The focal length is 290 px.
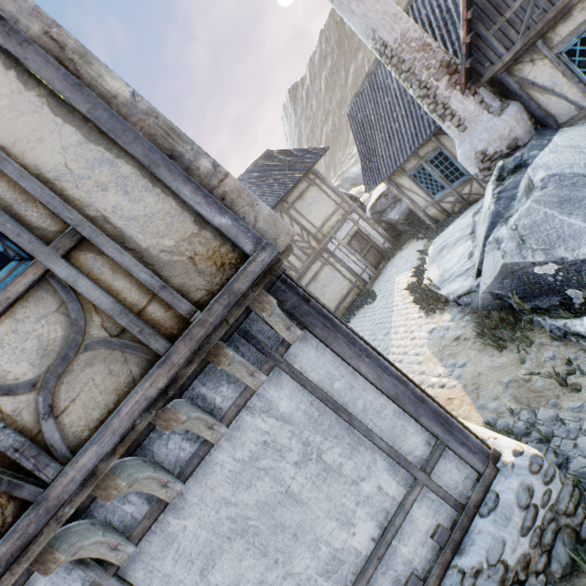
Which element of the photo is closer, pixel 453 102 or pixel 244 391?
pixel 244 391

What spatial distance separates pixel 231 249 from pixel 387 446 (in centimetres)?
224

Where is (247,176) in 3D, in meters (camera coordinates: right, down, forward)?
(-2.50, -6.45, 16.19)

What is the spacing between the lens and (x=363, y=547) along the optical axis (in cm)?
258

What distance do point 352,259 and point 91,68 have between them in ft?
42.3

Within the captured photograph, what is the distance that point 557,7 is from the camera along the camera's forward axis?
17.4 ft

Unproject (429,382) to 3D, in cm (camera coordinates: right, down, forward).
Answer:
(286, 186, 612)

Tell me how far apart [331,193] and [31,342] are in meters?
14.3

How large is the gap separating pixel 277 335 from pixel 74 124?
208 cm

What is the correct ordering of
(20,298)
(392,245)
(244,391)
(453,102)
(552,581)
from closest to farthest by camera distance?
(20,298) → (244,391) → (552,581) → (453,102) → (392,245)

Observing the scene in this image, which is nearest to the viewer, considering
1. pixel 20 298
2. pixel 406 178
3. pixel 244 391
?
pixel 20 298

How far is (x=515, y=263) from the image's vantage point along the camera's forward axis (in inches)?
191

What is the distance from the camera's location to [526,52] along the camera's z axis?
6148mm

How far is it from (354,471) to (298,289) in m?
1.71

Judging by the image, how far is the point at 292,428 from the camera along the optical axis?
256cm

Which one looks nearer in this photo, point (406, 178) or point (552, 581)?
point (552, 581)

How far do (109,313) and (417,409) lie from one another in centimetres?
269

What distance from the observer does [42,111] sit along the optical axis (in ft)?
6.13

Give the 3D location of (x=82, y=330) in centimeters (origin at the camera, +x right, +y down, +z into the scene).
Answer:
(-128, 23, 178)

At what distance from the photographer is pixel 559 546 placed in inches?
109

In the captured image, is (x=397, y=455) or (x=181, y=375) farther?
(x=397, y=455)

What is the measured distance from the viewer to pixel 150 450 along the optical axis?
91.0 inches

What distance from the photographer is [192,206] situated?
1966 millimetres
